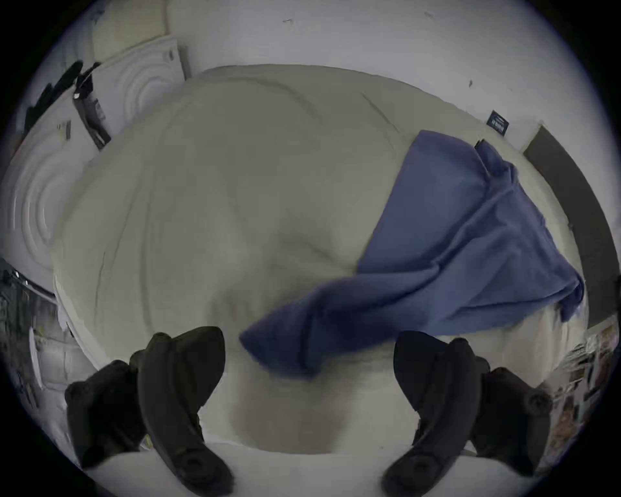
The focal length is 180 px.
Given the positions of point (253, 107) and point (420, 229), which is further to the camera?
point (253, 107)

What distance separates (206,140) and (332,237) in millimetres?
229

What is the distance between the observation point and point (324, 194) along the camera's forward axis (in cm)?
15.7

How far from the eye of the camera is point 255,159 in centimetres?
17.8

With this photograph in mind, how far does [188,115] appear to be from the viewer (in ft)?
0.847

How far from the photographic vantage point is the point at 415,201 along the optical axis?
0.159 m

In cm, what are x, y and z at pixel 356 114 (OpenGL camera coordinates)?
(7.2, 21.3, -23.4)

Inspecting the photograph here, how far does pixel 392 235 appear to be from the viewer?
0.484 ft

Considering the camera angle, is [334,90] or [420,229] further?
[334,90]

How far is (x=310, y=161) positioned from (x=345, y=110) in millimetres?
159

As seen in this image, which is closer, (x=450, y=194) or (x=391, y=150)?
(x=450, y=194)

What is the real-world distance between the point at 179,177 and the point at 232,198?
0.095m

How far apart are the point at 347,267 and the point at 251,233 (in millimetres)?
81

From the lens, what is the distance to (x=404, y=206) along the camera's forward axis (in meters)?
0.157

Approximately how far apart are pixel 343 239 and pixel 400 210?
0.215 ft

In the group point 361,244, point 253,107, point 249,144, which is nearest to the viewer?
point 361,244

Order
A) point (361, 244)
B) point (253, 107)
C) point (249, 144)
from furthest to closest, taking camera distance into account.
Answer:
point (253, 107)
point (249, 144)
point (361, 244)

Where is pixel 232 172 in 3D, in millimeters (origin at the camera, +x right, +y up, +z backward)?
(-83, 80, -171)

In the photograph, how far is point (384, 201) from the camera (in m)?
0.157

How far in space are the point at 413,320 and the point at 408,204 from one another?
107 mm

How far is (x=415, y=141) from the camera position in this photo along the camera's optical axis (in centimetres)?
20.1

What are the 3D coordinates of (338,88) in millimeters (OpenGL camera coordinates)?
(62, 359, -304)

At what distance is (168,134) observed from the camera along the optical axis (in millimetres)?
231
